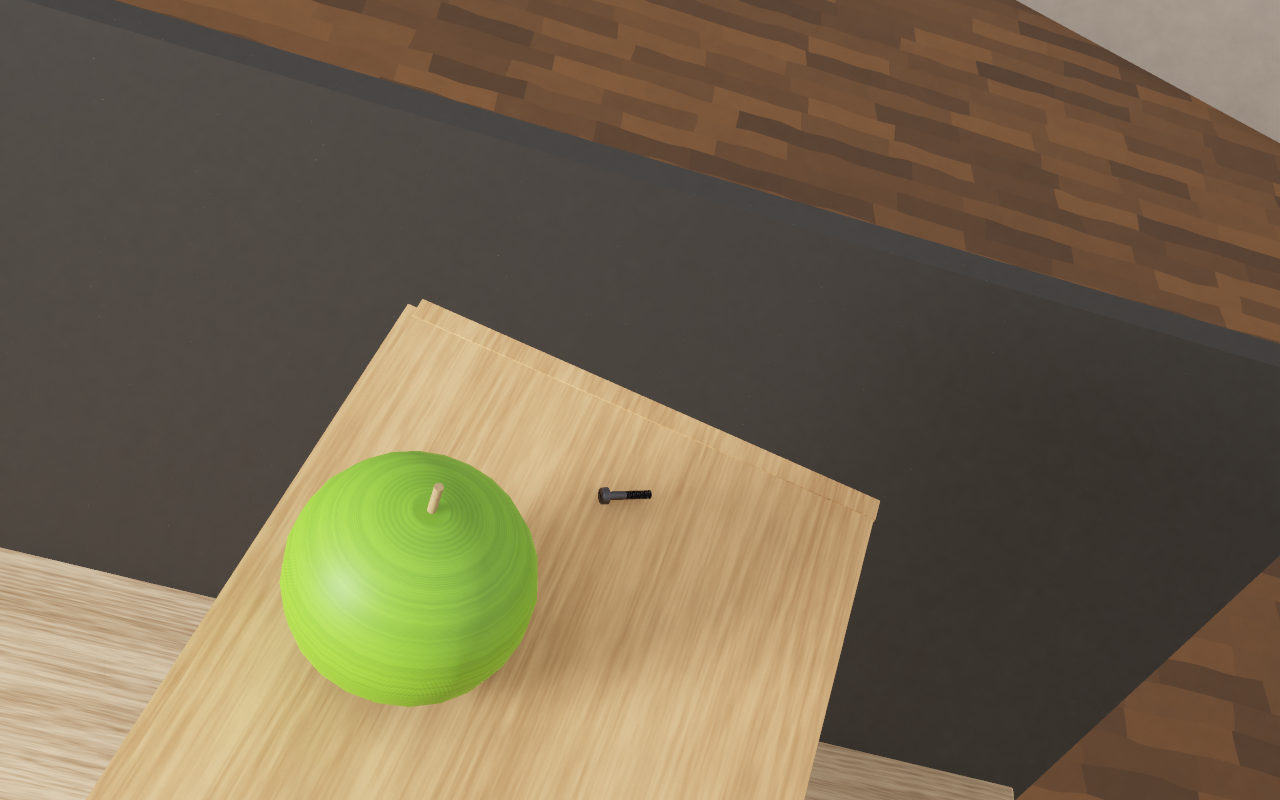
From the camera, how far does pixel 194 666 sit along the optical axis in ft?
1.307

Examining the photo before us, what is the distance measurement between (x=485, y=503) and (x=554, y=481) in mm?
92

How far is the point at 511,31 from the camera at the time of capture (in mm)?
2868

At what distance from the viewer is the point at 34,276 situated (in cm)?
84.3

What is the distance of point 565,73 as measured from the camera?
9.286 ft

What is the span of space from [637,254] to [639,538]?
34.0 cm

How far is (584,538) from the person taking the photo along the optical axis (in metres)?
0.464

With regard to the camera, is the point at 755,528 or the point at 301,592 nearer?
the point at 301,592

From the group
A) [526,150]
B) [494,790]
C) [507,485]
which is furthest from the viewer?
[526,150]

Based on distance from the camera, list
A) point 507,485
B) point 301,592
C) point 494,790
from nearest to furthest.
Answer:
point 301,592 → point 494,790 → point 507,485

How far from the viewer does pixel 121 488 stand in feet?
3.234

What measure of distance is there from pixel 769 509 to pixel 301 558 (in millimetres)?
178

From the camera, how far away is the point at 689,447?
1.648 feet

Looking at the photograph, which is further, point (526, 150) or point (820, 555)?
point (526, 150)

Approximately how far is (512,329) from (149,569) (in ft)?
1.286

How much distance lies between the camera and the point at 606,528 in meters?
0.469

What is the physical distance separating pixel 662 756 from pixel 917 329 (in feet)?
1.438

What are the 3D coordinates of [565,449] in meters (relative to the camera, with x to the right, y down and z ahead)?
(-0.025, 0.017, 0.486)

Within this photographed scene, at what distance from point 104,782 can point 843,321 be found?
1.720 ft

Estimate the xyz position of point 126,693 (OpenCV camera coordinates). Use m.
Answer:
(-0.357, 0.204, 1.008)

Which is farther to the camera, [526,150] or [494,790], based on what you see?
[526,150]

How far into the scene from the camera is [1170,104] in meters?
3.429

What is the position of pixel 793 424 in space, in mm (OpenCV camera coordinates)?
(93, 15, 876)
